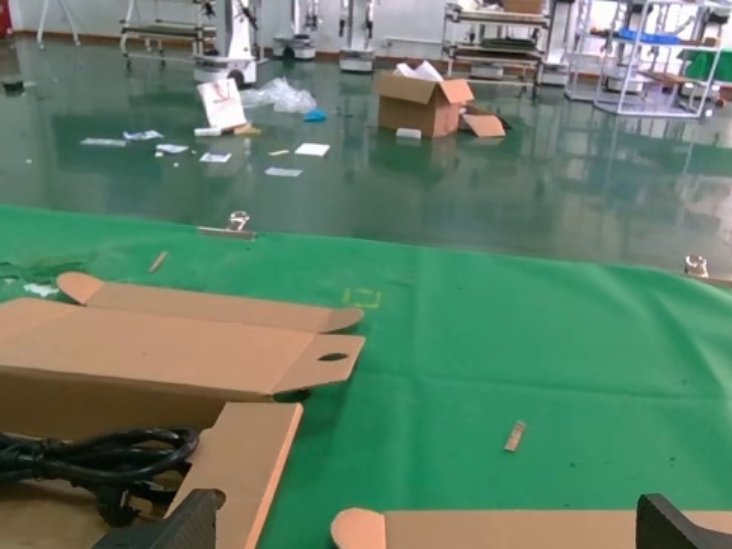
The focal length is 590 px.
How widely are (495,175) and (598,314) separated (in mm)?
2842

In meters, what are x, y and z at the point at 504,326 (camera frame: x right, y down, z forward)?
(0.139, 0.052, 0.589)

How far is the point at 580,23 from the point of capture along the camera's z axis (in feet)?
16.130

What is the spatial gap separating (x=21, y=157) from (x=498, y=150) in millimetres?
2769

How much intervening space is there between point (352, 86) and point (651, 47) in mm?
2496

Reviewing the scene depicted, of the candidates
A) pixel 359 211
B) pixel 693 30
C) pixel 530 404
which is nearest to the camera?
pixel 530 404

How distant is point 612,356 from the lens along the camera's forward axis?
0.548 meters

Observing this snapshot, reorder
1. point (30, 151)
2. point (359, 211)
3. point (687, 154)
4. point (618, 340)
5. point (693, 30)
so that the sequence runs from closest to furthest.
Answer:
point (618, 340) < point (359, 211) < point (30, 151) < point (687, 154) < point (693, 30)

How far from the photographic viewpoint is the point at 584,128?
13.922 feet

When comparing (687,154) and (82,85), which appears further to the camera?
(82,85)

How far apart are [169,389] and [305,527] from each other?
0.415 ft

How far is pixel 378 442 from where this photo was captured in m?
0.440

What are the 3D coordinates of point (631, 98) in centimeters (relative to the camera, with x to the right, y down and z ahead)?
(225.2, -149.1, 485.4)

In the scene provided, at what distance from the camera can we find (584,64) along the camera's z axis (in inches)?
200.01

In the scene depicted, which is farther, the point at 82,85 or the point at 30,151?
the point at 82,85

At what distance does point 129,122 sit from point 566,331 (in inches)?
152.62

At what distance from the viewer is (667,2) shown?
4206 mm

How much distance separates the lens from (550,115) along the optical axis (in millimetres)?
4555

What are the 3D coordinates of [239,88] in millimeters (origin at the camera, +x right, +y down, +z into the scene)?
(-1009, -1488, 4707)

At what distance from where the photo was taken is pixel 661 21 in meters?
4.534

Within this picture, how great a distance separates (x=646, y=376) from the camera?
1.715 ft

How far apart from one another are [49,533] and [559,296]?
508mm
